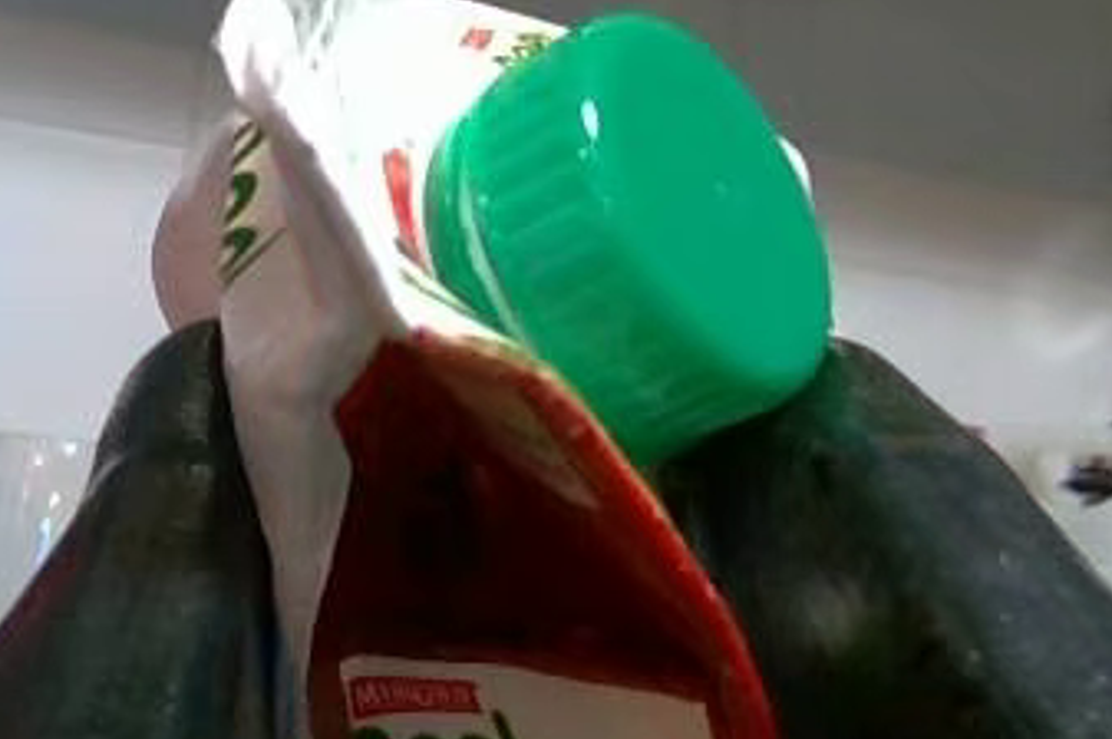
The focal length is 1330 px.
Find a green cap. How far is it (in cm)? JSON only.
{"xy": [615, 206], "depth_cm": 7.0}
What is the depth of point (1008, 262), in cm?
78.5
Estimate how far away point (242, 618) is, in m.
0.068
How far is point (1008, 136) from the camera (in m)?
0.792
